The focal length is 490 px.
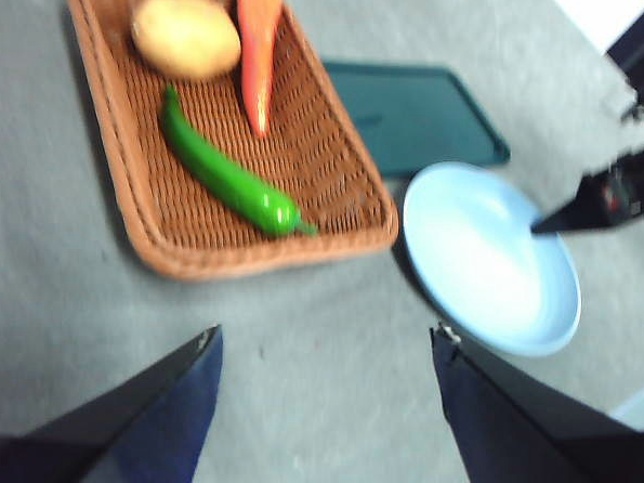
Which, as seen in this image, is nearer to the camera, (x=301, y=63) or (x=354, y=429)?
(x=354, y=429)

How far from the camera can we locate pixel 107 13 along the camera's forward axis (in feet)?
1.345

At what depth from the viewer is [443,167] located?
50.5 cm

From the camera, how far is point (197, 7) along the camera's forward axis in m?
0.399

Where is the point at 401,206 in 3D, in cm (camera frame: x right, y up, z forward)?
(7.7, 3.4, 47.9)

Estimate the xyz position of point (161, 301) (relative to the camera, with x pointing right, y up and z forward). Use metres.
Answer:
(-0.107, -0.040, 0.330)

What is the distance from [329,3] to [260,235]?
399 millimetres

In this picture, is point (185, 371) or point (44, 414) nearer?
point (185, 371)

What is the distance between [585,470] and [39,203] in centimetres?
35.3

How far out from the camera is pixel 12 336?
283 mm

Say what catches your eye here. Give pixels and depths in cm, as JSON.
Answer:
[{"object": "wicker basket", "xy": [258, 256], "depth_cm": 30.4}, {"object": "potato", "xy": [187, 34], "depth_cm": 38.8}, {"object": "dark green tray", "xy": [415, 111], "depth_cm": 57.6}, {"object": "green pepper", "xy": [231, 181], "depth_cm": 35.9}, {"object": "carrot", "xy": [260, 44], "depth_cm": 42.8}]

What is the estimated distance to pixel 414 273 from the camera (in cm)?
43.9

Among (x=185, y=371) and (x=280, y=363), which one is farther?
(x=280, y=363)

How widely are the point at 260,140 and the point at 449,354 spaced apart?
0.345 meters

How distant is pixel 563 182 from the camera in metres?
0.633

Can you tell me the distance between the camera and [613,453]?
0.062m

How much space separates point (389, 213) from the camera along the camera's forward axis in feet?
1.214

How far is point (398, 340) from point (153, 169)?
231 millimetres
